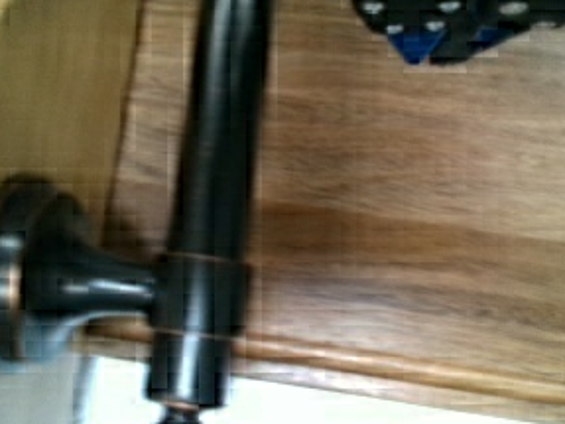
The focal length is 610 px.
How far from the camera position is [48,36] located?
16.5 centimetres

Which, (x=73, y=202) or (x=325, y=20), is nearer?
(x=73, y=202)

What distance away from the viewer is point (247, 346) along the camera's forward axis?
0.219m

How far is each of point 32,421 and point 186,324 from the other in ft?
0.229

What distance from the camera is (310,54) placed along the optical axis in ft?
0.771

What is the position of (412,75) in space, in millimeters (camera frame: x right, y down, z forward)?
(50, -52, 232)

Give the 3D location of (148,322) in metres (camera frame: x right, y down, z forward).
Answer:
(-0.033, 0.027, 0.153)

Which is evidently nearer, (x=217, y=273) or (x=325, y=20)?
(x=217, y=273)

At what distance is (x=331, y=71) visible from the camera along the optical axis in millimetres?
233

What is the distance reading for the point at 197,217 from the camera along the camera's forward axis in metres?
0.154

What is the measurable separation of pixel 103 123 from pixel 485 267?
0.144 metres

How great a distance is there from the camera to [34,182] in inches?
6.11

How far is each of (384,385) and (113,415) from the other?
10.1cm

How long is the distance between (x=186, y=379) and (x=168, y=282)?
0.024 m

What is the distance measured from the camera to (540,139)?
0.739 feet

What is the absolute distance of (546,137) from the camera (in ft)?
0.738

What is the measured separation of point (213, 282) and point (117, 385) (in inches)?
4.05

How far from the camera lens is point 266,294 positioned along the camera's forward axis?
8.71 inches

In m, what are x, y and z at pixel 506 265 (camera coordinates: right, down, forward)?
(0.082, 0.019, 0.218)

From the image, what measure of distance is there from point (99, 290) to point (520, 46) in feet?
0.588

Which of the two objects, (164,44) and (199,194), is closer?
(199,194)
